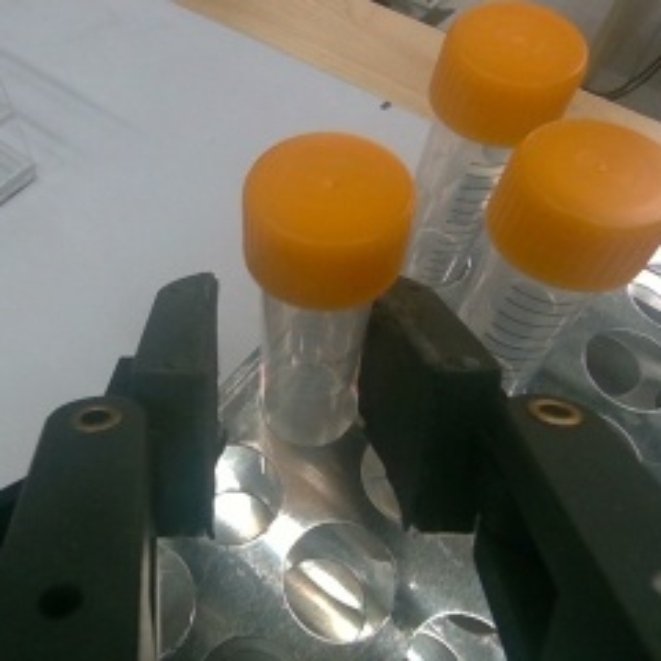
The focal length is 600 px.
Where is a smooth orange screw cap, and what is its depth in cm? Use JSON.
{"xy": [585, 207], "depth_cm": 7.1}
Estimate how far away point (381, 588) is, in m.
0.10
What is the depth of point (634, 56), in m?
1.40
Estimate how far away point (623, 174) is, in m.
0.07
